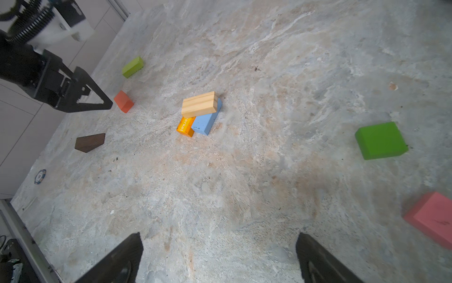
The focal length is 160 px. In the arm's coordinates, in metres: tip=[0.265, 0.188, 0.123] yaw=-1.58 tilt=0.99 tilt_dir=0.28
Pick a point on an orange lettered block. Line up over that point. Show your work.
Orange lettered block: at (186, 126)
Spot straight below the gripper: (253, 240)
Gap right in the picture: about -0.093 m
Gap up in the picture: about 0.162 m
Picture right, in the arm's axes = (cos(yaw), sin(yaw)) = (cos(-1.58), sin(-1.58)) = (-0.009, -1.000)
Picture up, in the arm's axes = (-sin(yaw), cos(yaw)) = (1.000, -0.009)
Move = gap right * picture right + gap up * picture up = -0.093 * (-0.009, -1.000) + 0.162 * (1.000, -0.009) = (0.163, 0.092) m
Goal = tip + move = (0.265, 0.188) + (0.163, 0.092) = (0.428, 0.280) m
Length of the move = sqrt(0.163^2 + 0.092^2) = 0.187 m
Lined up already (within 0.02 m)? 0.187 >= 0.02, so no
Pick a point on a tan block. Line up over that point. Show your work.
Tan block: at (199, 104)
Spot straight below the gripper: (253, 240)
Gap right in the picture: about -0.060 m
Gap up in the picture: about 0.182 m
Picture right, in the arm's axes = (cos(yaw), sin(yaw)) = (cos(-1.58), sin(-1.58)) = (-0.009, -1.000)
Picture up, in the arm's axes = (-sin(yaw), cos(yaw)) = (1.000, -0.009)
Move = gap right * picture right + gap up * picture up = -0.060 * (-0.009, -1.000) + 0.182 * (1.000, -0.009) = (0.183, 0.058) m
Goal = tip + move = (0.265, 0.188) + (0.183, 0.058) = (0.448, 0.246) m
Length of the move = sqrt(0.183^2 + 0.058^2) = 0.192 m
Lined up already (within 0.02 m)? 0.192 >= 0.02, so no
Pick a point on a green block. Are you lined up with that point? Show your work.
Green block: at (380, 141)
Spot straight below the gripper: (253, 240)
Gap right in the picture: about 0.141 m
Gap up in the picture: about 0.084 m
Picture right, in the arm's axes = (cos(yaw), sin(yaw)) = (cos(-1.58), sin(-1.58)) = (-0.009, -1.000)
Picture up, in the arm's axes = (-sin(yaw), cos(yaw)) = (1.000, -0.009)
Move = gap right * picture right + gap up * picture up = 0.141 * (-0.009, -1.000) + 0.084 * (1.000, -0.009) = (0.083, -0.142) m
Goal = tip + move = (0.265, 0.188) + (0.083, -0.142) = (0.348, 0.046) m
Length of the move = sqrt(0.083^2 + (-0.142)^2) = 0.164 m
Lined up (within 0.02 m)? 0.164 >= 0.02, so no
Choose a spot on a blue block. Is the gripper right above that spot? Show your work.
Blue block: at (206, 121)
Spot straight below the gripper: (253, 240)
Gap right in the picture: about -0.054 m
Gap up in the picture: about 0.161 m
Picture right, in the arm's axes = (cos(yaw), sin(yaw)) = (cos(-1.58), sin(-1.58)) = (-0.009, -1.000)
Picture up, in the arm's axes = (-sin(yaw), cos(yaw)) = (1.000, -0.009)
Move = gap right * picture right + gap up * picture up = -0.054 * (-0.009, -1.000) + 0.161 * (1.000, -0.009) = (0.161, 0.053) m
Goal = tip + move = (0.265, 0.188) + (0.161, 0.053) = (0.426, 0.241) m
Length of the move = sqrt(0.161^2 + 0.053^2) = 0.169 m
Lined up (within 0.02 m)? 0.169 >= 0.02, so no
